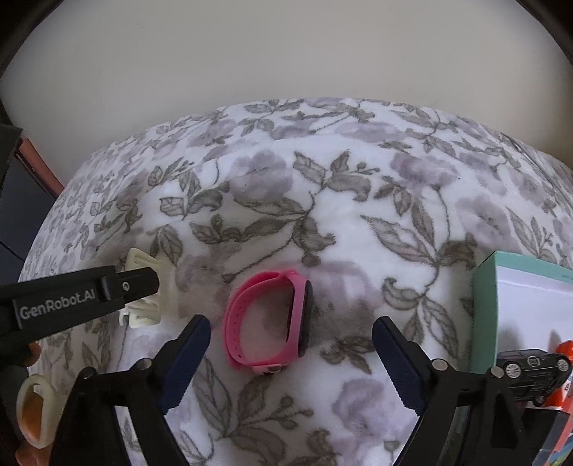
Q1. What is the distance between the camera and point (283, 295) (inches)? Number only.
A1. 5.5

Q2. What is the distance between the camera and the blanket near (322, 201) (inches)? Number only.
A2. 7.0

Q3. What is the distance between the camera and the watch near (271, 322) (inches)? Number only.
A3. 5.2

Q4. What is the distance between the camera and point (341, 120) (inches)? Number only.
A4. 9.5

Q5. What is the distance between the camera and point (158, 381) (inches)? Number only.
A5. 2.2

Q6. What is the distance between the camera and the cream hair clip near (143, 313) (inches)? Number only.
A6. 5.0

